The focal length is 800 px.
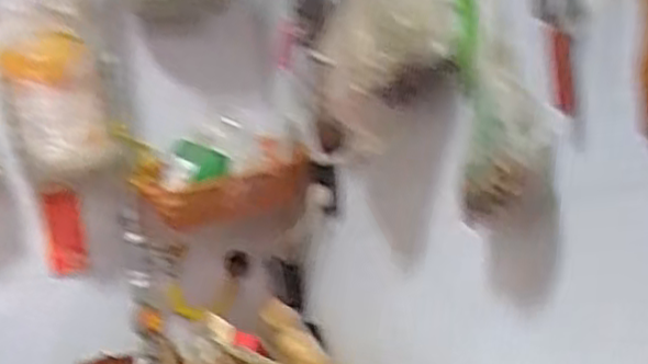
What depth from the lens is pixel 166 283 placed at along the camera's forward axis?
1.51 meters

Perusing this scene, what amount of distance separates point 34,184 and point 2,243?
0.414 feet

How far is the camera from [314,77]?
4.175 ft

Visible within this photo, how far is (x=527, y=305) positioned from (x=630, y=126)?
36.6cm

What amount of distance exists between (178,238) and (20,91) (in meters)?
0.37

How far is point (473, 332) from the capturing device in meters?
1.22

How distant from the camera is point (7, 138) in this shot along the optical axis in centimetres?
143.1

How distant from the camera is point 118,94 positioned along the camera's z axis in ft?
4.80

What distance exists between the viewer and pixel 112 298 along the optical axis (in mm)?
1458

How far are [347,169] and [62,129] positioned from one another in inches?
19.65

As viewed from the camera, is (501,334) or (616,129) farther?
(501,334)

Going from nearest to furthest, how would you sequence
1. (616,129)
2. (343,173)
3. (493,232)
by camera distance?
(616,129)
(493,232)
(343,173)

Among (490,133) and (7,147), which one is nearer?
(490,133)

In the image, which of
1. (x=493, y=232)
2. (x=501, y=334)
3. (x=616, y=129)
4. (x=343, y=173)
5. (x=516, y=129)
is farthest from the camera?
(x=343, y=173)

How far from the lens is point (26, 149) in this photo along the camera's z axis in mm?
1420

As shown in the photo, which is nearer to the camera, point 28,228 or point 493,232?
point 493,232

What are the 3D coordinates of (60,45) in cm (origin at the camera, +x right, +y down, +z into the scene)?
(-46.4, -24.1, 142.7)

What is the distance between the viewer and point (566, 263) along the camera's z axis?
997 millimetres

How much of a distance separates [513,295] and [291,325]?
20.82 inches

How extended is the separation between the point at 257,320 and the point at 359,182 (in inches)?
15.97

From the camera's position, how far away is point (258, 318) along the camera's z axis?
1.54 m

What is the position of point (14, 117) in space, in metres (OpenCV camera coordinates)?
(-0.542, -0.113, 1.418)

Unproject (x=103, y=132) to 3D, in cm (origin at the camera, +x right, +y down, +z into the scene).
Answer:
(-39.0, -8.8, 142.9)
